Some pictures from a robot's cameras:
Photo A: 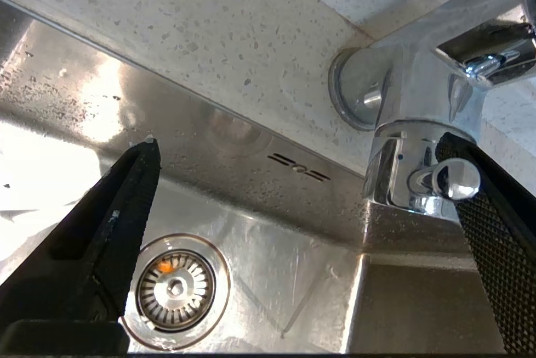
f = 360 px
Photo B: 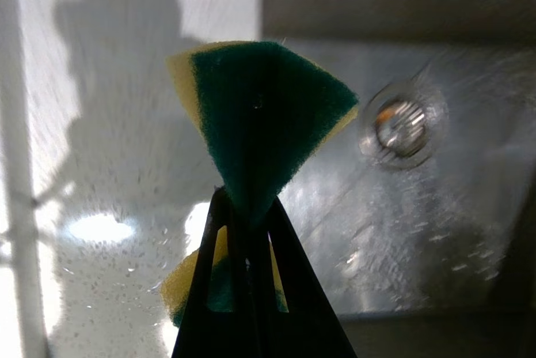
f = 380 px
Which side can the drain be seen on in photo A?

left

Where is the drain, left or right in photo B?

right

